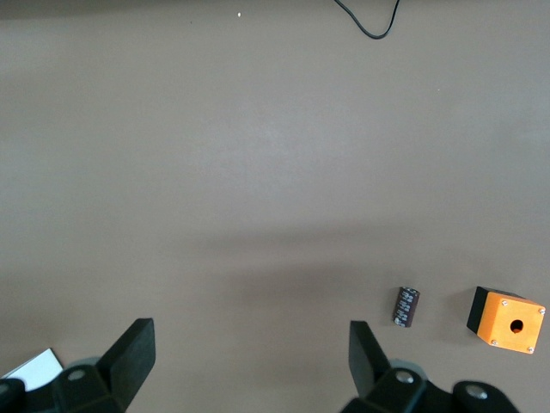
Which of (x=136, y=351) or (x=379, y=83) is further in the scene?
(x=379, y=83)

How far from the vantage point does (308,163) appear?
558 mm

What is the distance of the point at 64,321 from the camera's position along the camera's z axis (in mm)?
586

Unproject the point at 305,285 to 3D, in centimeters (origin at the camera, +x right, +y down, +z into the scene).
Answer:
(4.9, 13.4, 57.5)

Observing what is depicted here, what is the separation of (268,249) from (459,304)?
34.6 centimetres

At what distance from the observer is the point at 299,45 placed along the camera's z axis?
54.3 centimetres

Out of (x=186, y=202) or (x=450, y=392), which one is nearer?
(x=450, y=392)

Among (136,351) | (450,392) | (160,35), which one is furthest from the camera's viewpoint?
(160,35)

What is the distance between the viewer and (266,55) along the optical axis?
0.545 m

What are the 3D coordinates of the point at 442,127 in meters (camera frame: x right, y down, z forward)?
(0.275, -0.133, 0.551)

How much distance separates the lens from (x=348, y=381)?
0.589m

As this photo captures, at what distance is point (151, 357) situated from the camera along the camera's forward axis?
0.484ft

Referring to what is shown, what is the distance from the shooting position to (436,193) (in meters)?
0.560

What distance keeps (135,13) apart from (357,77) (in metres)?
0.381

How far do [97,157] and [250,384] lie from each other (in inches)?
18.77

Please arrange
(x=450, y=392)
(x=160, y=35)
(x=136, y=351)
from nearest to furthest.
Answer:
(x=450, y=392) < (x=136, y=351) < (x=160, y=35)

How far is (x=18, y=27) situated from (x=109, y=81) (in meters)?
0.170

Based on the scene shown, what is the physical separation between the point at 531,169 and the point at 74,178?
2.547 feet

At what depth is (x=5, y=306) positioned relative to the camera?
58.5 centimetres

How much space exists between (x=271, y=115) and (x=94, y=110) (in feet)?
0.983

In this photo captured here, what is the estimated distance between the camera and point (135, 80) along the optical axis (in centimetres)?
55.0

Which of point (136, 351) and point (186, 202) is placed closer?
point (136, 351)

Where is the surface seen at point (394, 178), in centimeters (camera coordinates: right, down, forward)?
(19.8, -4.9, 55.9)
